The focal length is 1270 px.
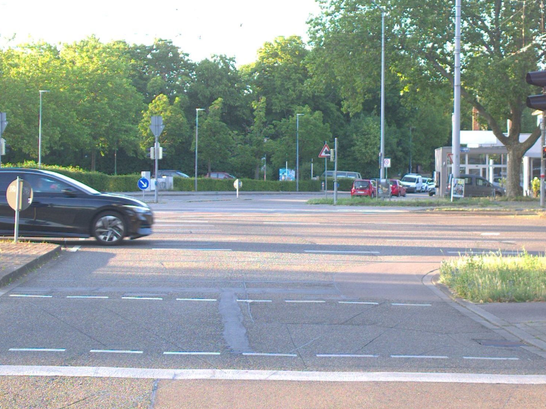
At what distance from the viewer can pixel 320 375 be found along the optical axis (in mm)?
10458

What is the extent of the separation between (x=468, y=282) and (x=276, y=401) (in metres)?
8.58

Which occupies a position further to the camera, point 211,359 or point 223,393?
point 211,359

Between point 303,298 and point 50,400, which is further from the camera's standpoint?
point 303,298

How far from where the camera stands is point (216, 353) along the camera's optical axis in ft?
38.0

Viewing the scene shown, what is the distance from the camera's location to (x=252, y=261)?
22754 mm

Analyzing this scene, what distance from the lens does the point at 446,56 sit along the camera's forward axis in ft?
235

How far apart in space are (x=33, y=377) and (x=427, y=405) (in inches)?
122

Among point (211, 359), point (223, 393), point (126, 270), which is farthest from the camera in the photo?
point (126, 270)

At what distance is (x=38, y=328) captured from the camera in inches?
510

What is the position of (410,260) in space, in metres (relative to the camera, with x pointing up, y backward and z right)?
(-1.05, -24.12, 2.61)

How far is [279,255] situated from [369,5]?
48.8 m

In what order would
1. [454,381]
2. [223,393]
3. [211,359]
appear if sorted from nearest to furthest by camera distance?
[223,393], [454,381], [211,359]

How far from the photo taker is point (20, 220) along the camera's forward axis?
1014 inches

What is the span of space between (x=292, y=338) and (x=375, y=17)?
5452cm

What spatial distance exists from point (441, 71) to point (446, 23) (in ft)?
9.06

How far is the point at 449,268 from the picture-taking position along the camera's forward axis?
22.1 m

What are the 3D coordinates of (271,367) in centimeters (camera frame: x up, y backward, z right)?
(-138, -1080, -2)

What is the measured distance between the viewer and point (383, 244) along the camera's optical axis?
27.4 metres

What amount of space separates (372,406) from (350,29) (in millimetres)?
58745

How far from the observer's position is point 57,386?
9.54 m

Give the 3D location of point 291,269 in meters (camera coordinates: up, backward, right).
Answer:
(-1.08, -21.17, 0.32)

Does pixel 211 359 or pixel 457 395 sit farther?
pixel 211 359
